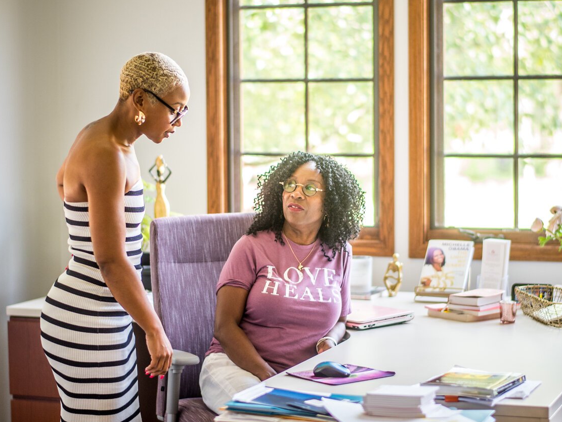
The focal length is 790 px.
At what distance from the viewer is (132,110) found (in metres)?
2.10

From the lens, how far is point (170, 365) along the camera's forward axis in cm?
209

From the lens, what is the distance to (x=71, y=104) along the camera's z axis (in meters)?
3.78

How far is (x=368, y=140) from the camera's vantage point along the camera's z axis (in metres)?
3.52

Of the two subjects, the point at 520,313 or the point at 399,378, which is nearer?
the point at 399,378

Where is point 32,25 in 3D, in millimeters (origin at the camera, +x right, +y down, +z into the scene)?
(-1132, -847, 3645)

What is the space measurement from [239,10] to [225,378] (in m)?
1.98

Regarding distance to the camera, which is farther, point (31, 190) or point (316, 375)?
point (31, 190)

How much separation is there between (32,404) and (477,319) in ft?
5.37

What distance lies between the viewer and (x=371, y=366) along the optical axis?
1993mm

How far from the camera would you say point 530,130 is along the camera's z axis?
3.31 m

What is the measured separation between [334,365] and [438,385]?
26cm

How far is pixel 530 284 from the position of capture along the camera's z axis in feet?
9.35

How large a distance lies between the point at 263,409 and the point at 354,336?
2.84ft

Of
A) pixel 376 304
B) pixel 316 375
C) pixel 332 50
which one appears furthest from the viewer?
pixel 332 50

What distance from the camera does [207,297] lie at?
8.48ft

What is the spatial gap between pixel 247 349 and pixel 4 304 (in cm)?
168

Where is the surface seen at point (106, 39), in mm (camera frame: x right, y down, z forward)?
(-814, -801, 3718)

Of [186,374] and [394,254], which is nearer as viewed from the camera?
[186,374]

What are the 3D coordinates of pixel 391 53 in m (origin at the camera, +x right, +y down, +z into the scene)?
(0.47, -0.67, 3.38)

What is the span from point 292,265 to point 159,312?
433 mm

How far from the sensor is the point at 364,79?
3.49 meters

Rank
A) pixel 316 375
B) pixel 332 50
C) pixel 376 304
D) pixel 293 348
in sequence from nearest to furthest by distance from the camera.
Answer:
pixel 316 375 → pixel 293 348 → pixel 376 304 → pixel 332 50
